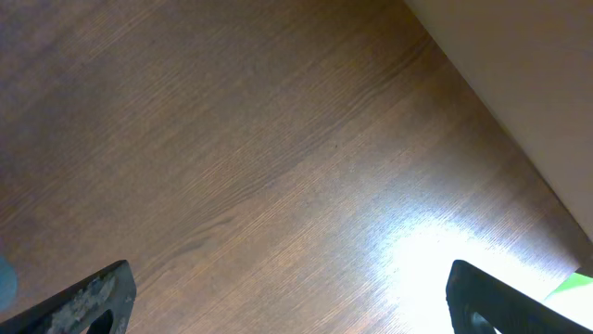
Give me the range from the camera to the point at 267,155. -> 15.8 inches
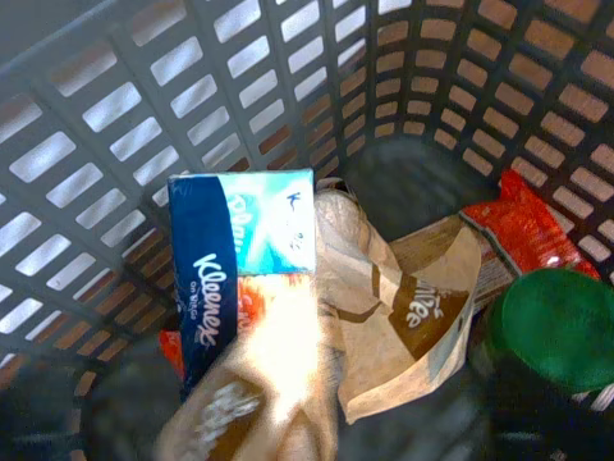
Give me the range from the camera to the point at 424,39. -> 10.9 inches
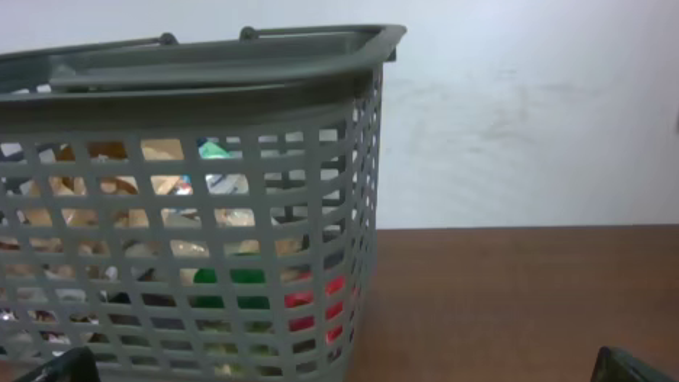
Give me the range from the camera to the point at 89,54. -> 18.2 inches
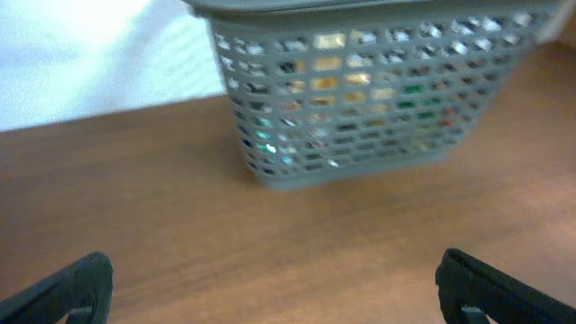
Give me the range from the camera to the point at 391,291. -> 13.4 inches
